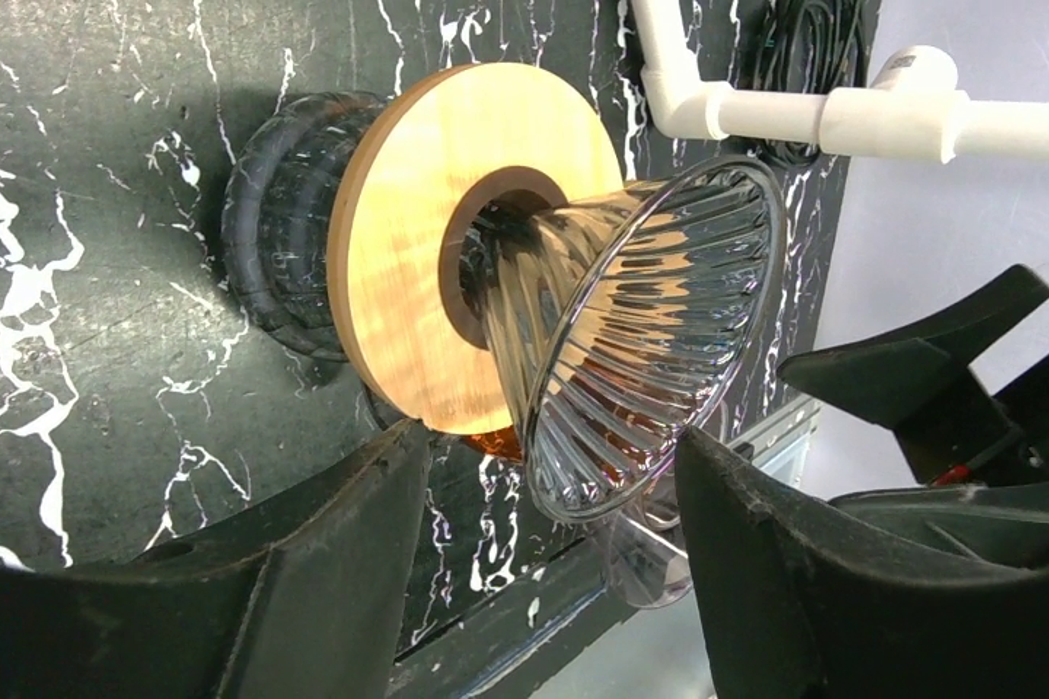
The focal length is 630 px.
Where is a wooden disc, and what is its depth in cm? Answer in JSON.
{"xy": [490, 134], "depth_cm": 18.5}
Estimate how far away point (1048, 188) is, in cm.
60.3
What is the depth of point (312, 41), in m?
0.243
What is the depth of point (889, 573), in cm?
6.1
